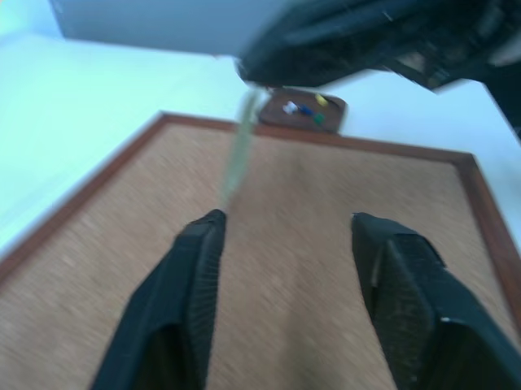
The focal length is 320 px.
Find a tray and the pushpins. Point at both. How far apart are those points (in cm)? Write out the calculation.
Tray: at (269, 112), depth ≈ 33.8 cm
Pushpins: at (305, 110), depth ≈ 34.2 cm
Offset across the image ≈ 3.9 cm
Depth offset = 34.2 − 33.8 = 0.4 cm
Distance = √(offset across the image² + depth offset²) = √(3.9² + 0.4²) = 3.9 cm
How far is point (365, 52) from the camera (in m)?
0.105
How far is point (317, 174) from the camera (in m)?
0.253
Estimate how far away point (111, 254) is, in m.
0.188
